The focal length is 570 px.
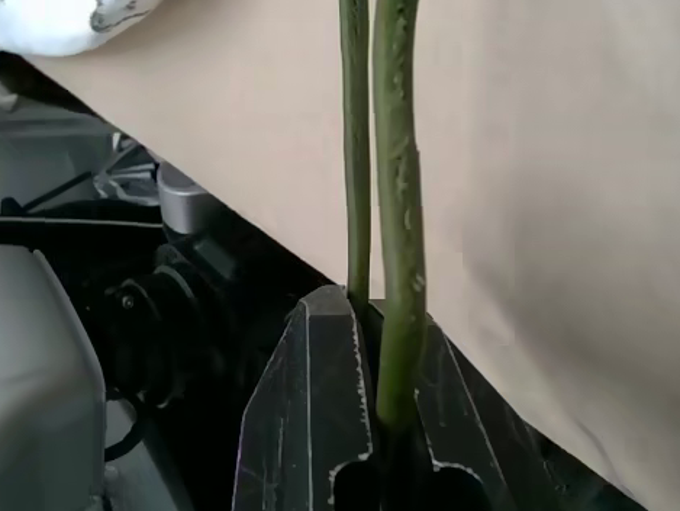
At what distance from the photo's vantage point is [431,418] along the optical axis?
0.063 meters

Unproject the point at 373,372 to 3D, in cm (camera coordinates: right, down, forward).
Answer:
(0.4, 1.5, 7.3)

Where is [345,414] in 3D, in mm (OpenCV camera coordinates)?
(1, 17, 62)

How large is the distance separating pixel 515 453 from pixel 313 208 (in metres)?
0.115

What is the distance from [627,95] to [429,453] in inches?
2.89

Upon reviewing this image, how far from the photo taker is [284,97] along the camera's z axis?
16.7cm

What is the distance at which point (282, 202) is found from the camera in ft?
0.587

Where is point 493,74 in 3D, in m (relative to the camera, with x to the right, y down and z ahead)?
(0.031, -0.036, 0.116)

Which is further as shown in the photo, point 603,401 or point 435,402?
point 603,401

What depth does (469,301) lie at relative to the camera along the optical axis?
0.131 m

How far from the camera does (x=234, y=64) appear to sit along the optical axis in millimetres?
182

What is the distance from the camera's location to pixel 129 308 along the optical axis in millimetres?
348

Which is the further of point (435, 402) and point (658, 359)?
point (658, 359)

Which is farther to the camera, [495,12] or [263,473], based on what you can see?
[495,12]

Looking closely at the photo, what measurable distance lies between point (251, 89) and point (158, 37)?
62 mm

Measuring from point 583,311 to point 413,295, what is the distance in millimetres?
62

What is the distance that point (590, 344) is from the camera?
112 mm

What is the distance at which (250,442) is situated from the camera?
62 mm

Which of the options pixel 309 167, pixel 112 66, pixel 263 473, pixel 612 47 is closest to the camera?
pixel 263 473

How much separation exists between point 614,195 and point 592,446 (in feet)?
0.166

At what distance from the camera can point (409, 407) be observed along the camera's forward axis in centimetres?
6.5

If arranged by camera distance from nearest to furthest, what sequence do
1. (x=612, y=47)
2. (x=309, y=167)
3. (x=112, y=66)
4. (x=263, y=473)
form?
(x=263, y=473), (x=612, y=47), (x=309, y=167), (x=112, y=66)

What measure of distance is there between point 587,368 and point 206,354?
0.273 meters
